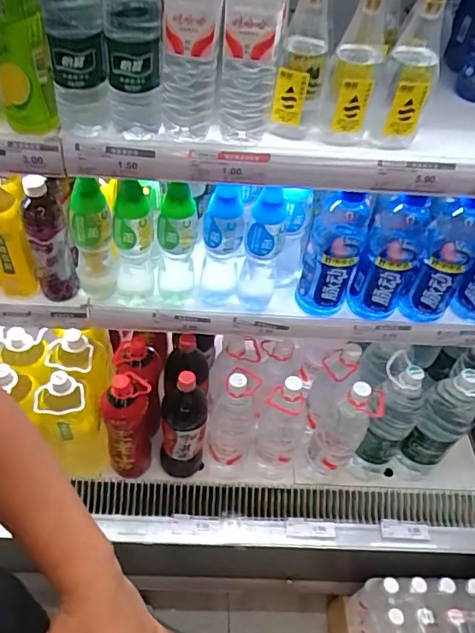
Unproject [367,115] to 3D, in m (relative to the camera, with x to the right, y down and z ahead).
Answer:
(0.168, -0.260, 0.707)

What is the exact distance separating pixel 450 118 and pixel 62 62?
1.744 feet

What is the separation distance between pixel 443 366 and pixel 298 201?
59.1 centimetres

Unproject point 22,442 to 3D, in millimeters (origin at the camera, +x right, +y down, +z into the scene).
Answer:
(-190, 111, 436)

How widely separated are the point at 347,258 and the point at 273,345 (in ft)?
0.91

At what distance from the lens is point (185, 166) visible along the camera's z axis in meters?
0.68

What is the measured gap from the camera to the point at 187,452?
102.6 cm

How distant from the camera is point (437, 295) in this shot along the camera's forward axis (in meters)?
0.89

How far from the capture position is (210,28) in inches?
23.54

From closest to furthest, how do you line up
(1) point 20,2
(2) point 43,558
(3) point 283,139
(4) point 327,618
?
(2) point 43,558
(1) point 20,2
(3) point 283,139
(4) point 327,618

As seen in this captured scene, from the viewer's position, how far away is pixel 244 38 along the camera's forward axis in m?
0.58

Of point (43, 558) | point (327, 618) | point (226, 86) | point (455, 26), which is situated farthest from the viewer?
point (327, 618)

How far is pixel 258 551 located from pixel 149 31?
0.95m

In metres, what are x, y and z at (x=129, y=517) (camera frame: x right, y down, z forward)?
(-0.228, 0.426, 1.045)

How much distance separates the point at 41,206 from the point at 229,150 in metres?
0.30

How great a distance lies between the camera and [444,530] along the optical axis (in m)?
1.11

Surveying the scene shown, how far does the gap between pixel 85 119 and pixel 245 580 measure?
1079mm

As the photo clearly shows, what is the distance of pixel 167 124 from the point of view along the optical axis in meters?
0.69

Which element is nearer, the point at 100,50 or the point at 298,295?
the point at 100,50

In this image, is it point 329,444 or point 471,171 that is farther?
point 329,444

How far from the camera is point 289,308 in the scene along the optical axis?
93.2 cm

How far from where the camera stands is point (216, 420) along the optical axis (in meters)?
1.08

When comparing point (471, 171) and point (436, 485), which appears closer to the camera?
point (471, 171)
